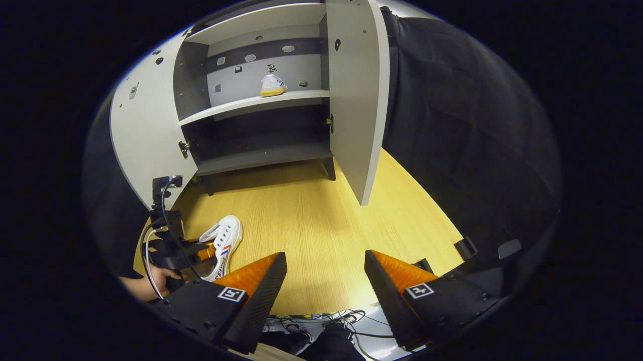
Distance from camera: which is greater, pixel [304, 302] or pixel [222, 281]?

Pixel [304, 302].

Give the depth of pixel [315, 252] relative to the camera.

0.341 m.

Compute the depth of pixel [358, 109] in camera coordinates.

0.222 m.

What's the z-distance of pixel [346, 83] from the camera?

0.236 m.

